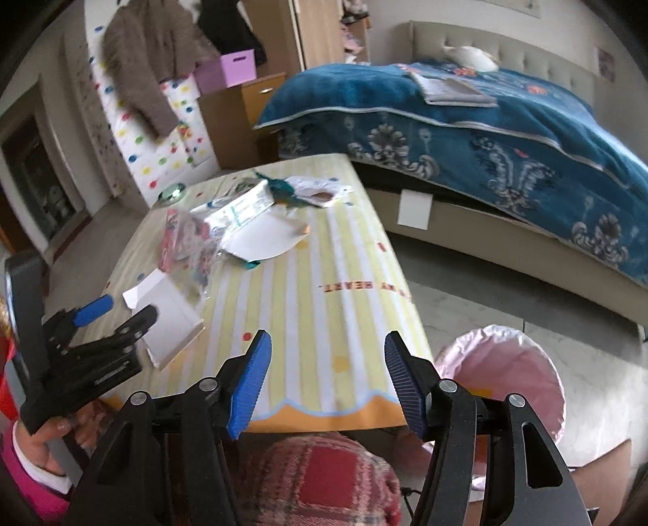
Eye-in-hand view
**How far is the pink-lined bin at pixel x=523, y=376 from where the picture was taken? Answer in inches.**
12.6

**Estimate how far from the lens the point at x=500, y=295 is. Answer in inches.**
26.3

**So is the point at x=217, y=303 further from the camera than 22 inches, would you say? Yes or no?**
No

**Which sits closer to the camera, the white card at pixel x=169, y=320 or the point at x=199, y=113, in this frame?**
white card at pixel x=169, y=320

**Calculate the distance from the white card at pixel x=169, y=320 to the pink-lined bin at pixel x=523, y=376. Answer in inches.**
21.9

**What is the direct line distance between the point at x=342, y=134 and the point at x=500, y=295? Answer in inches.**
26.6

